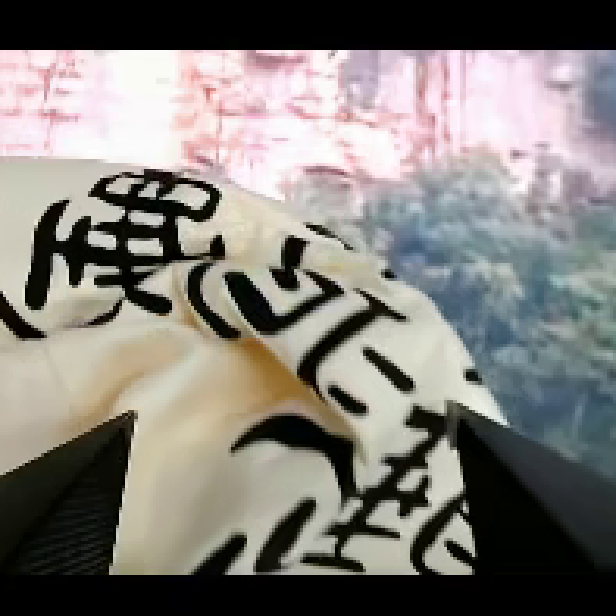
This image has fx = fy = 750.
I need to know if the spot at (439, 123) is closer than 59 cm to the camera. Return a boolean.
True
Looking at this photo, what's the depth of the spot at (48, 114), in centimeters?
From where the picture was taken, the spot at (48, 114) is about 24.6 cm away.
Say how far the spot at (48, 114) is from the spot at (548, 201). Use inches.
Between the spot at (48, 114) and the spot at (548, 201), the distance is 6.5 in.
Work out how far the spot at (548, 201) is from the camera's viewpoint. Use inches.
In camera coordinates, the spot at (548, 201) has a depth of 9.5 in.
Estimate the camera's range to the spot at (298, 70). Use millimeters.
Along the camera's viewing axis, the spot at (298, 70) is 240 mm out.
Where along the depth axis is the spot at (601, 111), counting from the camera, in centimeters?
The spot at (601, 111) is at a depth of 23.8 cm.
